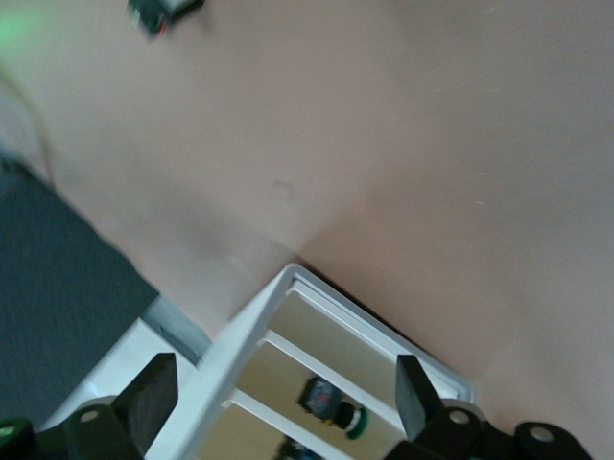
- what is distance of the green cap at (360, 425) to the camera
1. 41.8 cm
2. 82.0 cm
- 1.
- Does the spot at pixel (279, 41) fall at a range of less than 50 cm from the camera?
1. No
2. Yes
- 2.
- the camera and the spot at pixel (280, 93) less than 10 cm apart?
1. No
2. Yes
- 1.
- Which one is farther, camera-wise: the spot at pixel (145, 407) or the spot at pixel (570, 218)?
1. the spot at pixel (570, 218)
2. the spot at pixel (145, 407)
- 1.
